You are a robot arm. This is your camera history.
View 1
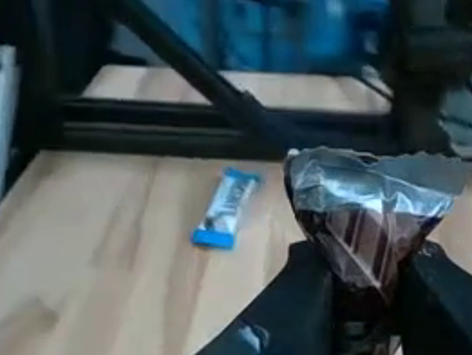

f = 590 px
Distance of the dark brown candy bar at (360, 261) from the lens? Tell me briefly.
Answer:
9.0 cm or so.
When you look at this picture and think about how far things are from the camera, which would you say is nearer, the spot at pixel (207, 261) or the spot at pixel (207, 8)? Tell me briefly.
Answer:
Looks like the spot at pixel (207, 261).
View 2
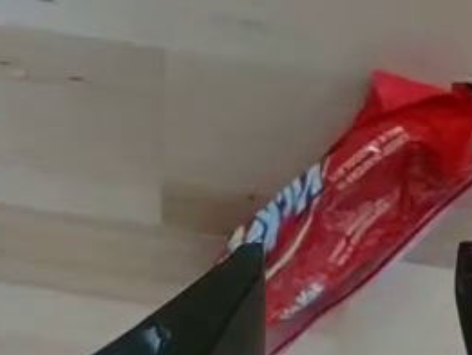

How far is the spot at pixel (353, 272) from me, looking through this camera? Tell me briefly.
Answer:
Depth: 12.1 cm.
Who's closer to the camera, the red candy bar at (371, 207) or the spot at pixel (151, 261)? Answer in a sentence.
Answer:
It's the red candy bar at (371, 207).
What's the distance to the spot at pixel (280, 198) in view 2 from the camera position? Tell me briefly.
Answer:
Around 11.5 cm.
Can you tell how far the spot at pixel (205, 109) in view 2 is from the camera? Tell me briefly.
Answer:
Looks like 12.3 cm.
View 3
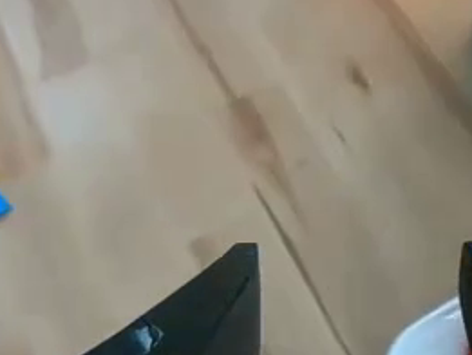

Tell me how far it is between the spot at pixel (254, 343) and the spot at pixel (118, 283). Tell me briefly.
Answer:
Approximately 22.2 cm.
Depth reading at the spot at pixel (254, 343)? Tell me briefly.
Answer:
Roughly 9.4 cm from the viewpoint.
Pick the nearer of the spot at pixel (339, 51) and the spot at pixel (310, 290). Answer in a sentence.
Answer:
The spot at pixel (310, 290) is the nearer one.
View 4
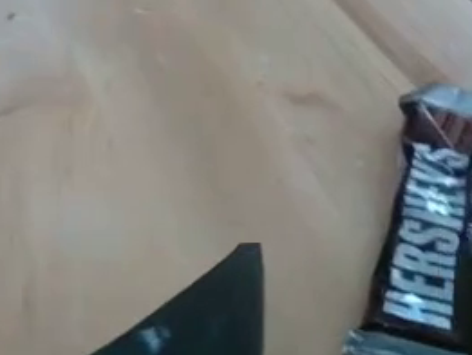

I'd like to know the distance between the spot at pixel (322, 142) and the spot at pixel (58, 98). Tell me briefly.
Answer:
8.0 cm
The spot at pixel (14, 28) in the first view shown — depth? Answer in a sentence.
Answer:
The depth is 52.4 cm.
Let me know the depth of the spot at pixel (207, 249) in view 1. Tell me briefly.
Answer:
Estimated at 46.9 cm.
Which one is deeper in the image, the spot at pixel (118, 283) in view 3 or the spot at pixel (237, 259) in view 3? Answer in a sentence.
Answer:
It would be the spot at pixel (118, 283) in view 3.
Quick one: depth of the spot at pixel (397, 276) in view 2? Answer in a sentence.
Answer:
The spot at pixel (397, 276) in view 2 sits about 14.0 cm away.
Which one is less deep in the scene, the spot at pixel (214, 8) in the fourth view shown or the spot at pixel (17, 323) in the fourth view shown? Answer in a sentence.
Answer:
The spot at pixel (17, 323) in the fourth view shown is closest.
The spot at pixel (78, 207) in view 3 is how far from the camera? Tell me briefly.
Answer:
32.4 cm, roughly.
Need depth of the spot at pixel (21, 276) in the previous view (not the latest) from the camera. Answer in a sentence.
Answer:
I'd estimate 31.3 cm.
